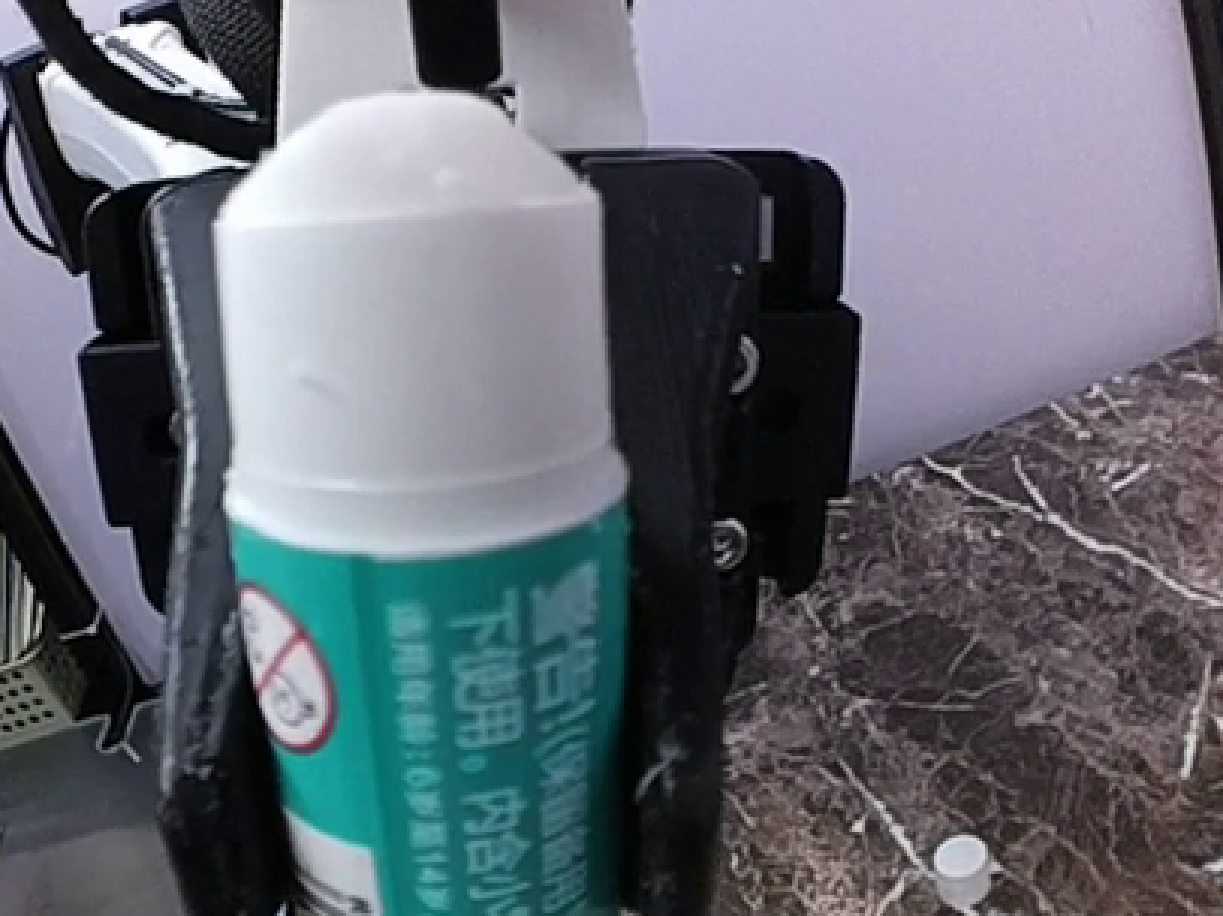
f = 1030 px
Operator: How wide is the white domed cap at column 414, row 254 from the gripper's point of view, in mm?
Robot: It's about 20 mm across.
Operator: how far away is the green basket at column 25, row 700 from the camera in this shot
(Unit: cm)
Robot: 76.7 cm.
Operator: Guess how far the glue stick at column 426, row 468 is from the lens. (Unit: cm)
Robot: The depth is 5.0 cm.
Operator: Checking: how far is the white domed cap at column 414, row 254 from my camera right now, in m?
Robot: Somewhere near 0.048 m.
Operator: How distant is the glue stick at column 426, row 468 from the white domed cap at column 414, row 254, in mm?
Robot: It's about 10 mm.
